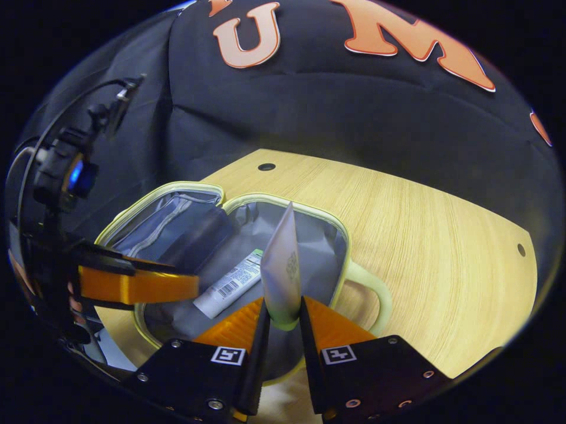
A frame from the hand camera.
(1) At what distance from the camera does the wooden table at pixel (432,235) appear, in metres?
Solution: 0.288 m.
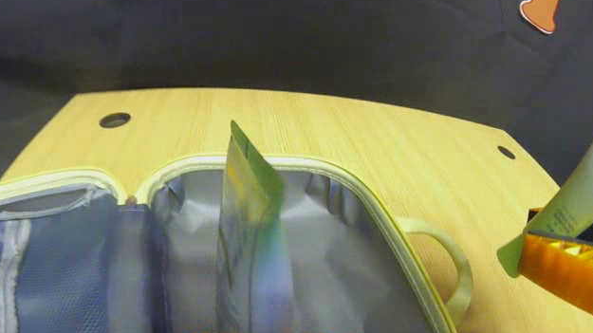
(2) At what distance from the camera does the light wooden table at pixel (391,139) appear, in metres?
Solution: 0.542 m.
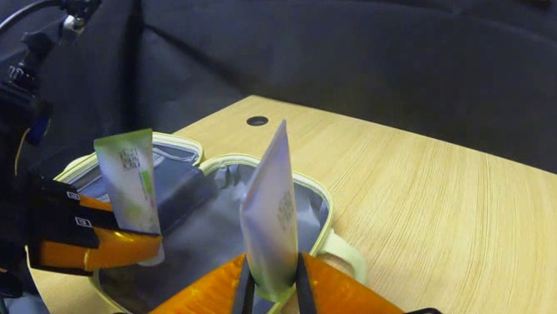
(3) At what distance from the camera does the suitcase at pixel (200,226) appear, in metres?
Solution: 0.347 m.
